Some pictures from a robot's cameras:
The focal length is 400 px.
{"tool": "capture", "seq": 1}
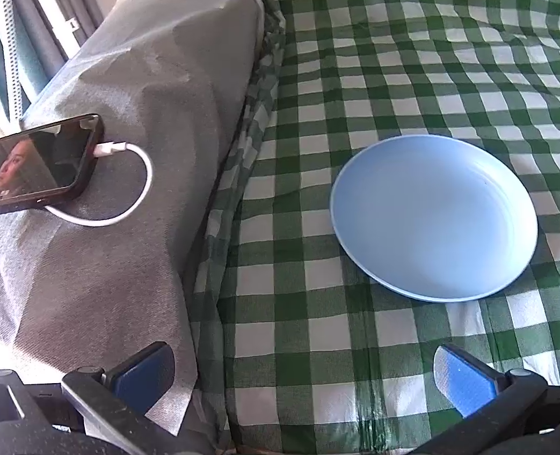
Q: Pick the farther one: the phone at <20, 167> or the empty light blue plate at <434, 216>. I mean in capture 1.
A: The empty light blue plate.
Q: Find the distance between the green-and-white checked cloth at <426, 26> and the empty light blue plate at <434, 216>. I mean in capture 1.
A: 38.2cm.
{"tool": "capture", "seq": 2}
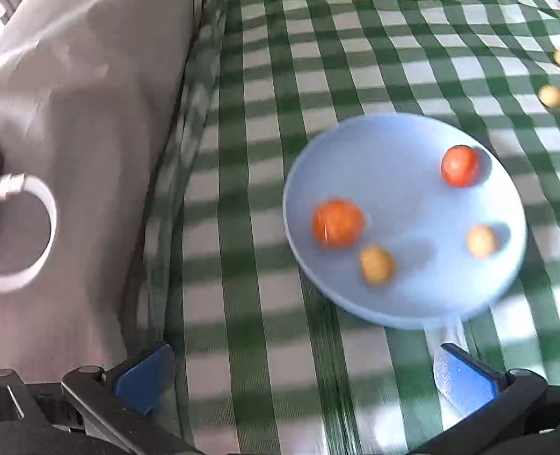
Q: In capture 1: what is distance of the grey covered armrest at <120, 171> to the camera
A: 25.7cm.
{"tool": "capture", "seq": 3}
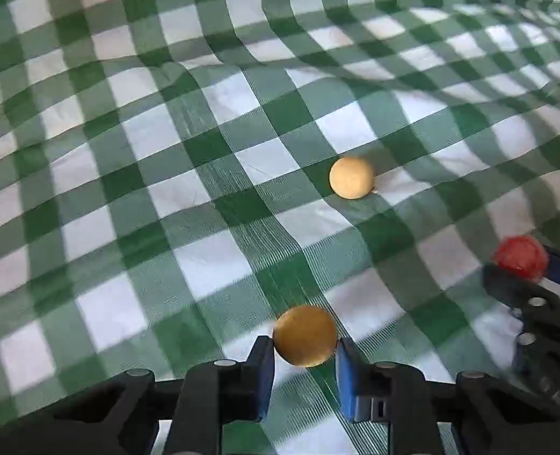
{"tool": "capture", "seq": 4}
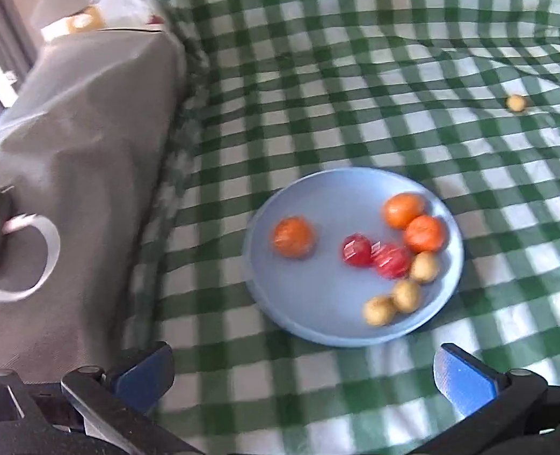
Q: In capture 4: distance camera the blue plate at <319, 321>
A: 33.0cm.
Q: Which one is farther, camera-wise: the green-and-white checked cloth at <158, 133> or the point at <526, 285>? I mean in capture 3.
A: The green-and-white checked cloth at <158, 133>.
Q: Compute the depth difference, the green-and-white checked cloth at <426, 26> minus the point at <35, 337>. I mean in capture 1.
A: 35.7cm.
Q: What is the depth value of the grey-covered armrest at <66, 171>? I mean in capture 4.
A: 31.7cm.
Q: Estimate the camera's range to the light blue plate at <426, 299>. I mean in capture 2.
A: 27.9cm.
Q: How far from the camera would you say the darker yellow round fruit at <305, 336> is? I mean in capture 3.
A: 14.0cm.
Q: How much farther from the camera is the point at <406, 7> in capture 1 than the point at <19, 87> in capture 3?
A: 29.7cm.
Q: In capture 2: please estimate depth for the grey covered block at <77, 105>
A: 25.6cm.
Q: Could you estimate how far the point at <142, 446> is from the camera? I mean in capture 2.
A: 6.3cm.
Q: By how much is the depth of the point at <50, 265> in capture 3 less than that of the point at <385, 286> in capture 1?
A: 9.5cm.
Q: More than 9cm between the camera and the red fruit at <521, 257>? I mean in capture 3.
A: Yes.
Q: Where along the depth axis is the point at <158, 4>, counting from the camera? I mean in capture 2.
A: 34.5cm.
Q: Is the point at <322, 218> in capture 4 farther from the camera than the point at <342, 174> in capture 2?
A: Yes.
